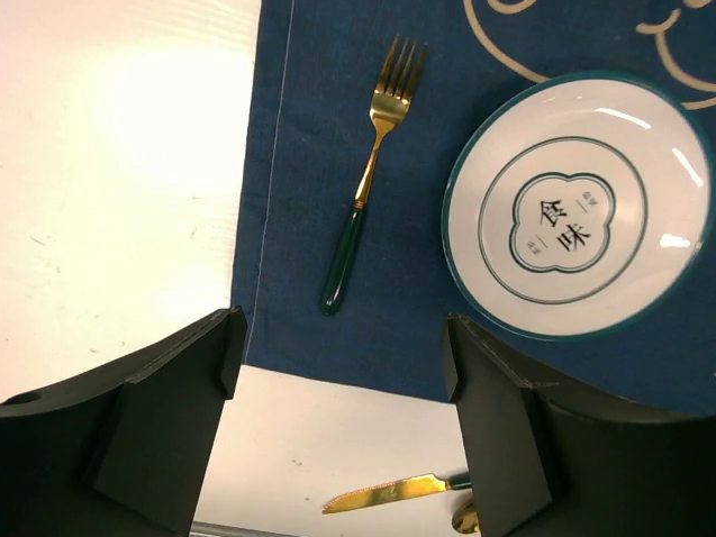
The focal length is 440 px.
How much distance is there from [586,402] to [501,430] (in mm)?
24

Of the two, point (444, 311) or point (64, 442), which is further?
point (444, 311)

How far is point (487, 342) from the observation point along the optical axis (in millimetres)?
115

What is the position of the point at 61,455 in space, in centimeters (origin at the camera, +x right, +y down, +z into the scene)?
(-4.4, 2.8, 6.4)

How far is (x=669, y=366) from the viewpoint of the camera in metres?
0.341

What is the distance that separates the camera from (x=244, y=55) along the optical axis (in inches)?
11.06

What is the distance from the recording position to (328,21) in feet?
0.900

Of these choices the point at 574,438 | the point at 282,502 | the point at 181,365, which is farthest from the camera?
the point at 282,502

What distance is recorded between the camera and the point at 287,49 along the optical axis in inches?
11.01

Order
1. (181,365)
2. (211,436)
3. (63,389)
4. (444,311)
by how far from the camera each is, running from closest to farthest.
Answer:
(63,389), (181,365), (211,436), (444,311)

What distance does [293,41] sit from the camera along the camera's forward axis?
278 millimetres

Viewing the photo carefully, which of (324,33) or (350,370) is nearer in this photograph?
(324,33)

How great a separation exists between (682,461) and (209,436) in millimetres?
115

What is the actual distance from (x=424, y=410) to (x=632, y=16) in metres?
0.307

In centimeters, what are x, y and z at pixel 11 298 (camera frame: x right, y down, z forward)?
(-26.6, 2.3, 33.5)

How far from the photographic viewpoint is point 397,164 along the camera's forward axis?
11.80 inches

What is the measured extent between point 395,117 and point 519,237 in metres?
0.120

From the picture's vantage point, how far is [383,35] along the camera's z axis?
0.276 meters

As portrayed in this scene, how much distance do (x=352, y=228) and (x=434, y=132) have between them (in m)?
0.084

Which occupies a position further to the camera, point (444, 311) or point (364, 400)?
point (364, 400)

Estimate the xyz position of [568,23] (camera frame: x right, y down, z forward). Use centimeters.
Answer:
(13.0, -15.2, 27.2)

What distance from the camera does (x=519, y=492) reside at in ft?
0.272
